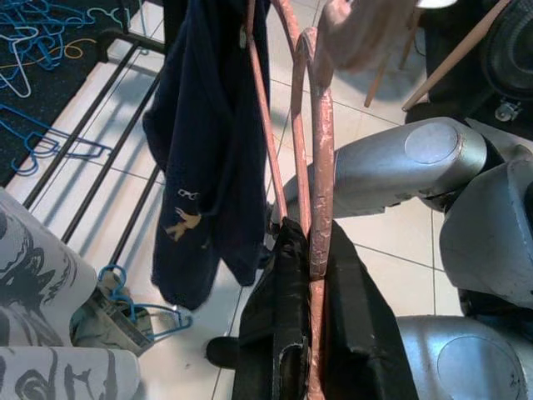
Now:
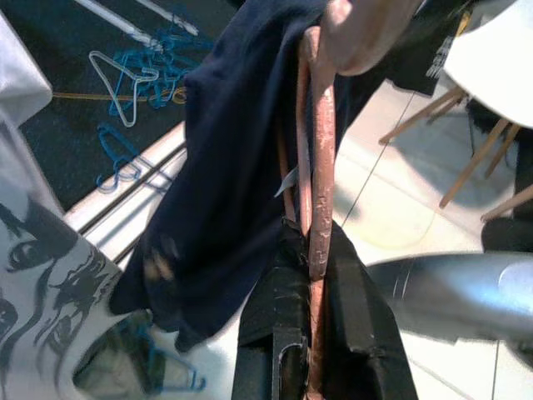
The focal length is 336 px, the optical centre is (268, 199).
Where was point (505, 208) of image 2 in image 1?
[422, 93]
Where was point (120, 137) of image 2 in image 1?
[20, 112]
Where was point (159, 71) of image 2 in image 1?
[37, 25]
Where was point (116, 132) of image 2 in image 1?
[12, 106]
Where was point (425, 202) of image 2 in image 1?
[352, 106]
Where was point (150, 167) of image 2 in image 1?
[67, 135]
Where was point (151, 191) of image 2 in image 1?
[79, 160]
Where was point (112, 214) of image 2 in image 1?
[44, 194]
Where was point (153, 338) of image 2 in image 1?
[130, 296]
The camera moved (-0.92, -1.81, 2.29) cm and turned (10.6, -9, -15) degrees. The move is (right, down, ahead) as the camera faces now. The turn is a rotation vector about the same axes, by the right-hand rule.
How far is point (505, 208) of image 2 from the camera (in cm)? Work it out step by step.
Same point in image 1: (422, 93)
Lens distortion: small
With the camera's turn undone = (422, 93) rotated by (-10.6, 9, 15) degrees = (501, 204)
Disparity in x = 501 - 505 = -4 px, too small to triangulate
Depth by eye ≈ 125.8 cm
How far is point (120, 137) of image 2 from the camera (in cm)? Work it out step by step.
Same point in image 1: (20, 112)
Lens distortion: small
With the camera's turn undone = (20, 112) rotated by (-10.6, 9, 15) degrees = (120, 134)
Disparity in y = 134 - 137 = -3 px, too small to triangulate
Depth by eye ≈ 100.0 cm
